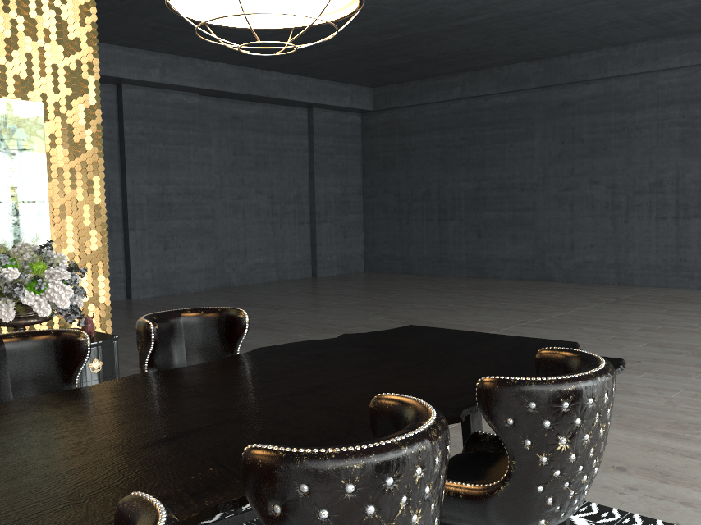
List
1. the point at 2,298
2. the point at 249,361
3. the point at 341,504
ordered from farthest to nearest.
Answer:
the point at 2,298
the point at 249,361
the point at 341,504

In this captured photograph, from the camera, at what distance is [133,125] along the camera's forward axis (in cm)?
1290

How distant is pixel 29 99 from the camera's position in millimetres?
4896

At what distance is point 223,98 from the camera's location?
14.6 meters

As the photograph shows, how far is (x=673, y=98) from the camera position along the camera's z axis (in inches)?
504

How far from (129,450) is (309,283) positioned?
1344 cm

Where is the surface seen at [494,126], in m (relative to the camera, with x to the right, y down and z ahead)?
(2.97, -2.81, 15.14)

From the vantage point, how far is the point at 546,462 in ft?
5.94

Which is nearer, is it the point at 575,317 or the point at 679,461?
the point at 679,461

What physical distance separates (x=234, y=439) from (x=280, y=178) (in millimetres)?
14140

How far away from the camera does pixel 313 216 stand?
16493 millimetres

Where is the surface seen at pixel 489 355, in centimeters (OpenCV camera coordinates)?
(56, 38, 295)

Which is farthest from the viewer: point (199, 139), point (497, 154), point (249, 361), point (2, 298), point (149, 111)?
point (497, 154)

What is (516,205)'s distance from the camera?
49.0ft

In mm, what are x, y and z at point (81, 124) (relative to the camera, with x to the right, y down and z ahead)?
(-1927, -991, 5186)

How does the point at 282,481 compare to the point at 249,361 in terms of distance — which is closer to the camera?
the point at 282,481

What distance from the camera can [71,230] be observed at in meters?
5.15

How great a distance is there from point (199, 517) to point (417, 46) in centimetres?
1217

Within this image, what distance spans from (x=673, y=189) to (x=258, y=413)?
12.4 metres

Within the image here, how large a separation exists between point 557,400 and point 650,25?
11.6 meters

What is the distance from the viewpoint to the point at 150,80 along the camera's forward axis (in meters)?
12.5

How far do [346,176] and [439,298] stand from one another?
576 cm
